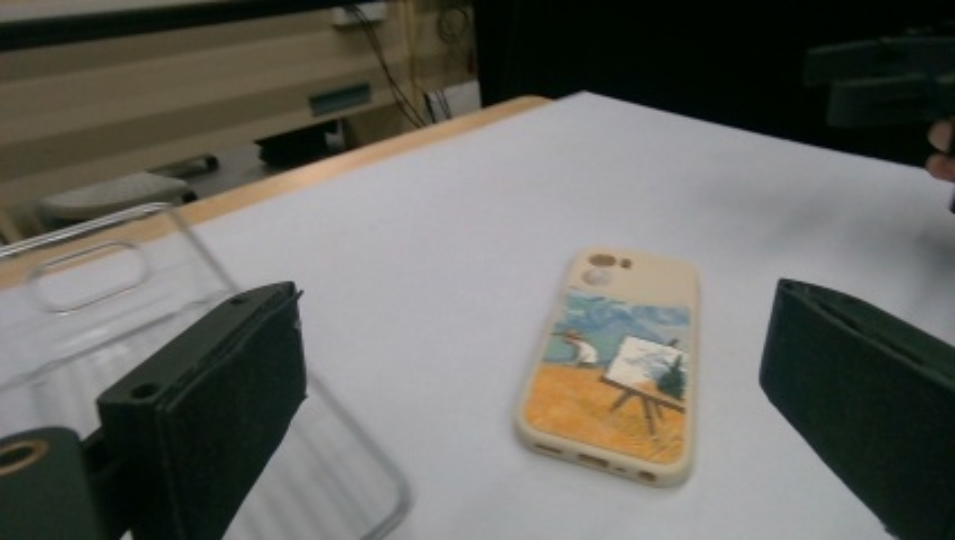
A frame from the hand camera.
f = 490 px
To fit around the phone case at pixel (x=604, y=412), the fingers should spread 7.9 cm.
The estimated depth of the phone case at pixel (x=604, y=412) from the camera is 22.8 cm.
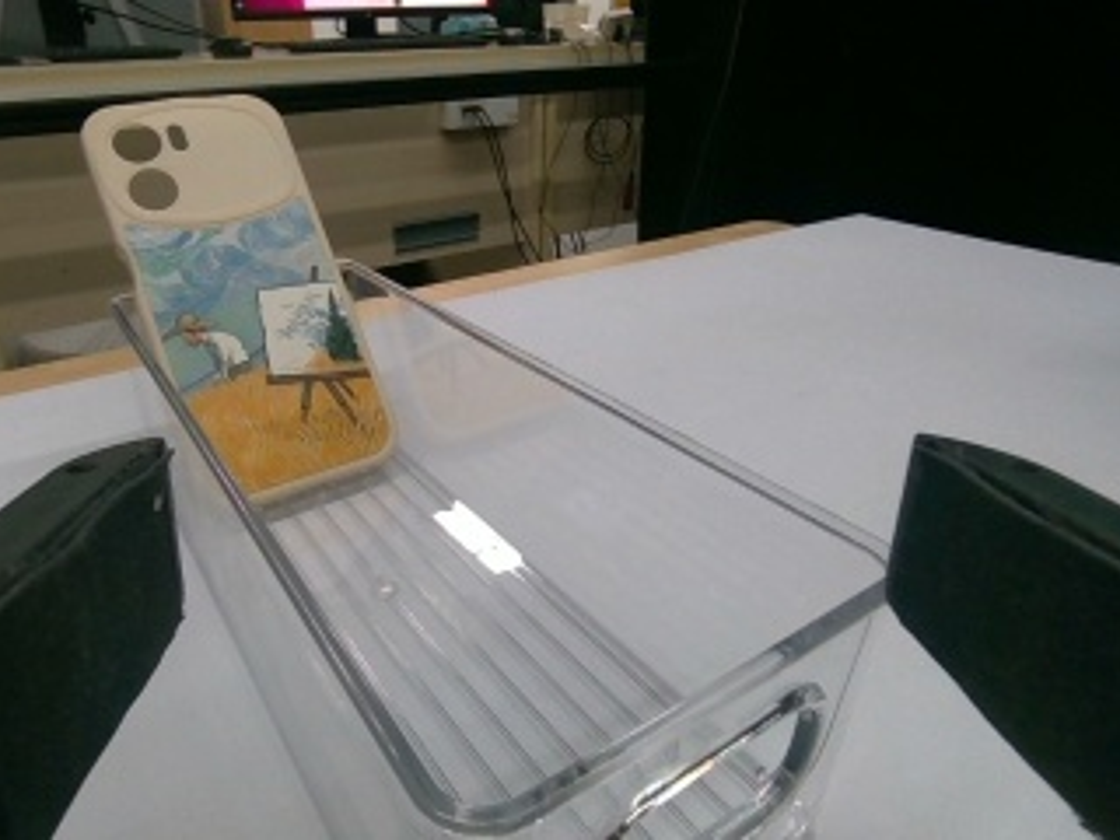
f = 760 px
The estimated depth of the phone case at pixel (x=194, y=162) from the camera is 30.1 cm.
